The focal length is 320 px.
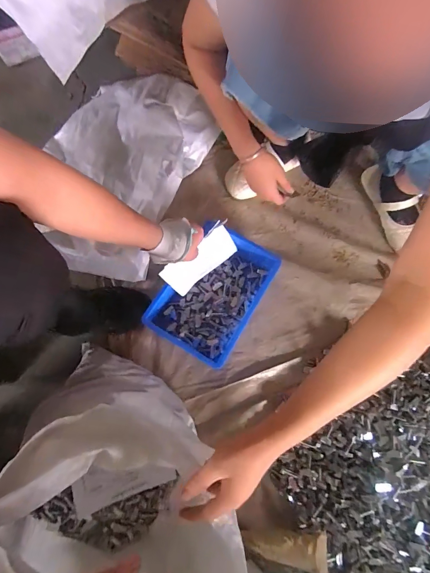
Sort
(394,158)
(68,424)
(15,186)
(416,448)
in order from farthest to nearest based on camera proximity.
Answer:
1. (416,448)
2. (394,158)
3. (68,424)
4. (15,186)

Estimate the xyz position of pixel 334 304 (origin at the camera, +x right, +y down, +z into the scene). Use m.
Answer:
(0.252, 0.037, 0.682)

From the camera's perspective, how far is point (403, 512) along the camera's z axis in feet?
1.79

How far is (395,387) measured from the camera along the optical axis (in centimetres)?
60.9

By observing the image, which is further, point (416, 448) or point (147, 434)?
point (416, 448)

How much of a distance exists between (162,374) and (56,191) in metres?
0.42

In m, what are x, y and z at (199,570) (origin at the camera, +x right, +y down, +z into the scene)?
(-0.021, 0.373, 0.426)

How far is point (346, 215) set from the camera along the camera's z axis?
75.4 centimetres

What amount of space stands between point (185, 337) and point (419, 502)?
1.636 feet

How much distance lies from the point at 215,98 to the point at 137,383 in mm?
505

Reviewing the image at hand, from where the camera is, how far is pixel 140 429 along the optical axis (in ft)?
1.36

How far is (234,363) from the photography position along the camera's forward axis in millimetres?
649

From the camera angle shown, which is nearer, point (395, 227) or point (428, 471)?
point (428, 471)

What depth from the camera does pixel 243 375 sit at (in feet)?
2.10

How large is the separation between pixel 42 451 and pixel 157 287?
37.8cm

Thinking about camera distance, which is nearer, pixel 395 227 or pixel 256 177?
pixel 256 177

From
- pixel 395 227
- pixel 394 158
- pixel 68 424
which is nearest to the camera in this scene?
pixel 68 424

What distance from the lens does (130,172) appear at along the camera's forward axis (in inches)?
26.64

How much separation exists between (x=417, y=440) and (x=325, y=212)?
497 millimetres

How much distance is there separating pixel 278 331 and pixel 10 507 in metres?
0.50

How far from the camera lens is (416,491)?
1.841 feet

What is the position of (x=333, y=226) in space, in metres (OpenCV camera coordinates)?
(0.272, -0.138, 0.744)

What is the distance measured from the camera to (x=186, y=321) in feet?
2.13
